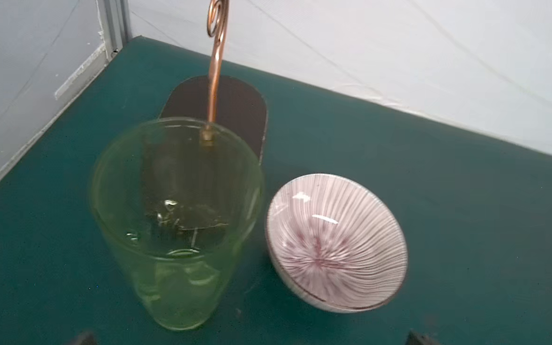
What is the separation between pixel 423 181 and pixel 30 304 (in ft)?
1.338

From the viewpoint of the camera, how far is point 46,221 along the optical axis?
0.862ft

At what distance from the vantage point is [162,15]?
418 millimetres

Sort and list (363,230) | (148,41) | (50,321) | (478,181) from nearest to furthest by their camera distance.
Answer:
(50,321), (363,230), (478,181), (148,41)

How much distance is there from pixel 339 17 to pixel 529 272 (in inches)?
13.35

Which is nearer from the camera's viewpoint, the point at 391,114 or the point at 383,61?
the point at 383,61

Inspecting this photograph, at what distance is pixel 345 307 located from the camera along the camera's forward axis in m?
0.225

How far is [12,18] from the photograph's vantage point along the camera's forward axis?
318mm

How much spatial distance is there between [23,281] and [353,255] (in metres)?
0.271

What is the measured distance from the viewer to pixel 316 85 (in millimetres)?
476

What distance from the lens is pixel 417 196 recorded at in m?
0.377

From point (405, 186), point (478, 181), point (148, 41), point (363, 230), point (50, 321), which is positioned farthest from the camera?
point (148, 41)

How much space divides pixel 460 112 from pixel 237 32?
33.3 cm

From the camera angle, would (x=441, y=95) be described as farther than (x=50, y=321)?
Yes

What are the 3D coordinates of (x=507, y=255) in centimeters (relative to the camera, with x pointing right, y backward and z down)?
(24.2, -35.1, 8.3)

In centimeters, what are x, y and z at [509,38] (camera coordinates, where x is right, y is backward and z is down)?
(27.5, -39.6, -14.8)

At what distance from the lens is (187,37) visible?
17.23 inches

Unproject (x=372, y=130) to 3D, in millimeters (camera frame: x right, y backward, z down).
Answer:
(128, -439, -54)

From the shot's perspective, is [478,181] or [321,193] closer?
[321,193]

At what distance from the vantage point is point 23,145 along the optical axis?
0.354m

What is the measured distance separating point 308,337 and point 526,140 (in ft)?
1.446

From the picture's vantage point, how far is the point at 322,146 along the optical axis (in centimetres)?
39.5

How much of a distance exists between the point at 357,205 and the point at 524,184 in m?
0.284
